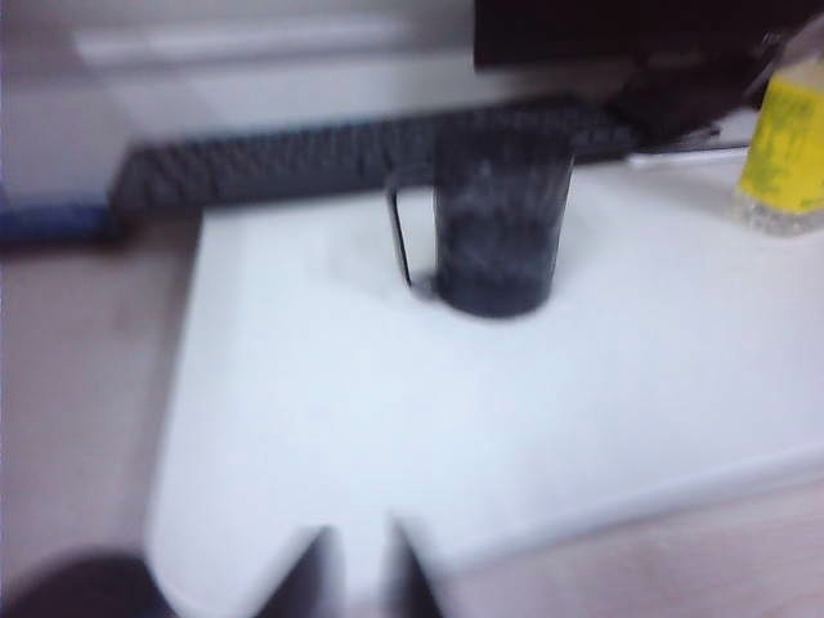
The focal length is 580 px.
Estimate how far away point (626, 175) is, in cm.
50.3
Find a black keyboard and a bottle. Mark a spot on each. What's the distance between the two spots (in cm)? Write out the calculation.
Black keyboard: pixel (193, 174), depth ≈ 47.2 cm
Bottle: pixel (779, 192), depth ≈ 39.6 cm
Difference across the image ≈ 42.5 cm
Depth difference = 47.2 - 39.6 = 7.6 cm
Distance = sqrt(difference across the image^2 + depth difference^2) = sqrt(42.5^2 + 7.6^2) = 43.2 cm
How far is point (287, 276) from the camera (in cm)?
38.9
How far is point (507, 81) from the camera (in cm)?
58.9
